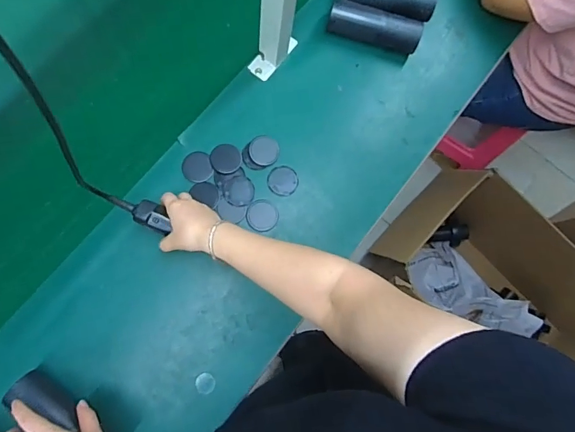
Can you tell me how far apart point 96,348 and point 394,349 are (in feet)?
1.62

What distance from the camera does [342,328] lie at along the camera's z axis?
1.314 feet

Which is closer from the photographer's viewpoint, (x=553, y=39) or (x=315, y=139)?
(x=315, y=139)

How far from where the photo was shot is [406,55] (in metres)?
0.77

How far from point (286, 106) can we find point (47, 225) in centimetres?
43.6

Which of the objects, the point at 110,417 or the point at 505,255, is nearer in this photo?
the point at 110,417

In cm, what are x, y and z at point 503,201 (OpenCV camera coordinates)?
(65.0, -4.3, 127.5)

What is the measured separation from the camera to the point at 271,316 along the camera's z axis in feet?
2.18

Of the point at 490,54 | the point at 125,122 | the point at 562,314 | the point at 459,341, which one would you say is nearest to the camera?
the point at 459,341

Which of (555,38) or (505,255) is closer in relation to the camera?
(555,38)

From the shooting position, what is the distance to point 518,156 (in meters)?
1.59

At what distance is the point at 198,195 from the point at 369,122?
320 millimetres

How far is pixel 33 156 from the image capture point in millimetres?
657

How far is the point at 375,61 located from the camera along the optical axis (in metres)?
0.77

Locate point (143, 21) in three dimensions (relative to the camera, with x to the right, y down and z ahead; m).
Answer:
(-0.246, -0.332, 0.725)

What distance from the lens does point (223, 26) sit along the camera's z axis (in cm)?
74.9

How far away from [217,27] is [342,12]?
0.22 meters

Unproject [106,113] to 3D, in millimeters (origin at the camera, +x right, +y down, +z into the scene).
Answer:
(-300, -169, 702)

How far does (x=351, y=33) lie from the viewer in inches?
29.23

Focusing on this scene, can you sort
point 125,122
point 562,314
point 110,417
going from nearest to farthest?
1. point 110,417
2. point 125,122
3. point 562,314

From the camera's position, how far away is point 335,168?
2.356 feet

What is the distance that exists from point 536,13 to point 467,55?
0.398 feet

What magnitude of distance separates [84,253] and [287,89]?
1.396 ft
